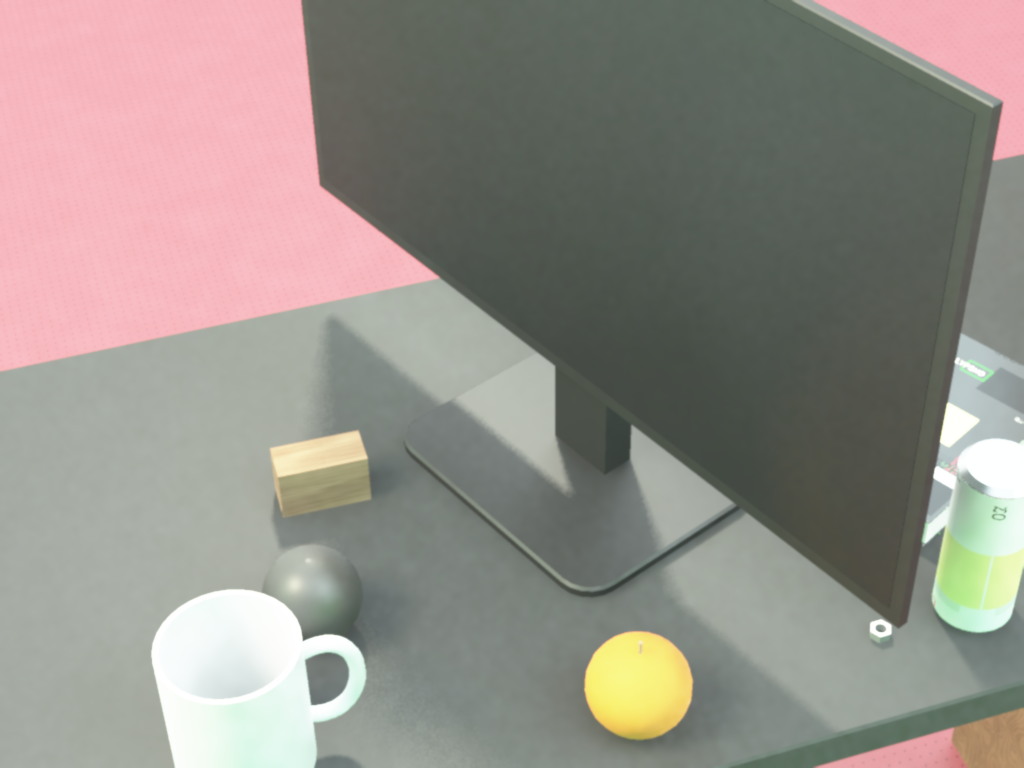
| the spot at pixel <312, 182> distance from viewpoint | 3.17 meters |
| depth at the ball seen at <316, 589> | 1.22 meters |
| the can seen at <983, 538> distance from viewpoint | 1.20 meters |
